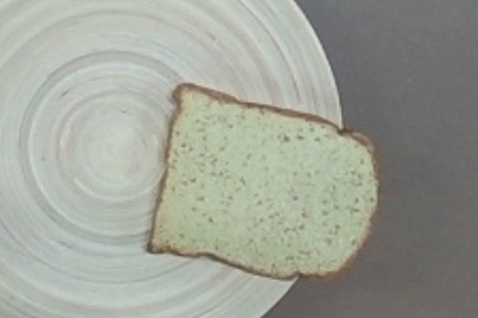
Can I get the width of the bread at (267, 188), in meters? Approx. 0.137 m.
What distance separates the plate at (48, 54) from the bread at (267, 188), in meters? Approx. 0.169 m.
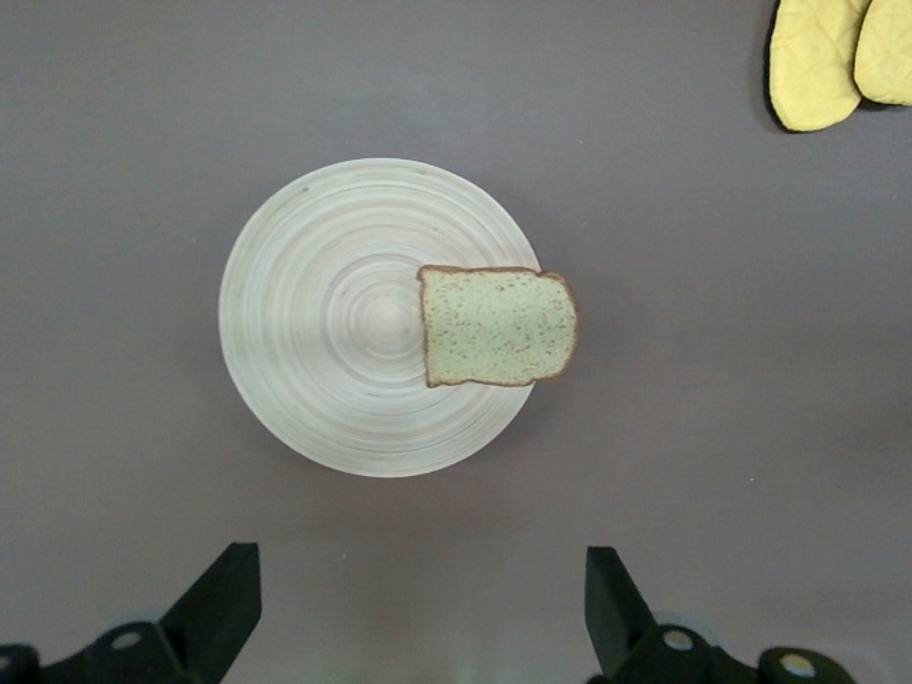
What distance separates the bread at (502, 328) from the oven mitt at (815, 93), in meters? Approx. 0.357 m.
